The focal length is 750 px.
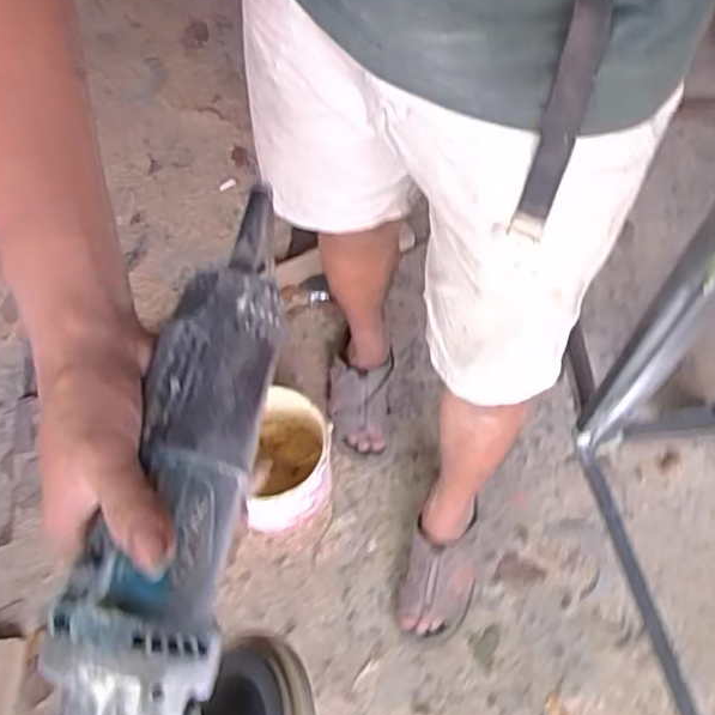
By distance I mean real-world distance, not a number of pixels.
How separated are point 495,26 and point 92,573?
0.379 m

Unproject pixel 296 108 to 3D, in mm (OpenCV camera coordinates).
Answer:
(-52, -216, 643)

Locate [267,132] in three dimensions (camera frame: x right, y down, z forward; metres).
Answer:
(-0.086, -0.219, 0.723)

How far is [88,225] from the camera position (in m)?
0.379

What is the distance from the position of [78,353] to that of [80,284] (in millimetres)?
37

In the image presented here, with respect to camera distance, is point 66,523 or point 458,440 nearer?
point 66,523

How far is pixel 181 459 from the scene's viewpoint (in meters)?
0.348

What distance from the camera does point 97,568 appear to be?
33.2 cm

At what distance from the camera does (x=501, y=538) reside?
1216mm

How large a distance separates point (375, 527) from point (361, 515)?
0.031 m

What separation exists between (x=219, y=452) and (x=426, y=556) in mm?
843

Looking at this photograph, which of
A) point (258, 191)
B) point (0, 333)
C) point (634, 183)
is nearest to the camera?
point (258, 191)

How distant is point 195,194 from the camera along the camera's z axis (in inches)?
60.73

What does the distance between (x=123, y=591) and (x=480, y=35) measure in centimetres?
37.6

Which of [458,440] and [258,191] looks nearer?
[258,191]

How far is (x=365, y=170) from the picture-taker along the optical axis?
0.732 meters

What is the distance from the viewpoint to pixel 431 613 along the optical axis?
1138 mm

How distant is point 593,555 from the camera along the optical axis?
47.34 inches

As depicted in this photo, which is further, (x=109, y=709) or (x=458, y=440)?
(x=458, y=440)

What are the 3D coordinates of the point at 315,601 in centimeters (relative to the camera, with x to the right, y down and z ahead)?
(-6.3, 38.0, 118.6)

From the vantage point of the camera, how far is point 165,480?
0.343m

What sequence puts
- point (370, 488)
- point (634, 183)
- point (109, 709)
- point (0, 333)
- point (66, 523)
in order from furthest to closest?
point (0, 333), point (370, 488), point (634, 183), point (66, 523), point (109, 709)

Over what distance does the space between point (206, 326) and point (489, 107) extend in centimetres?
25.6
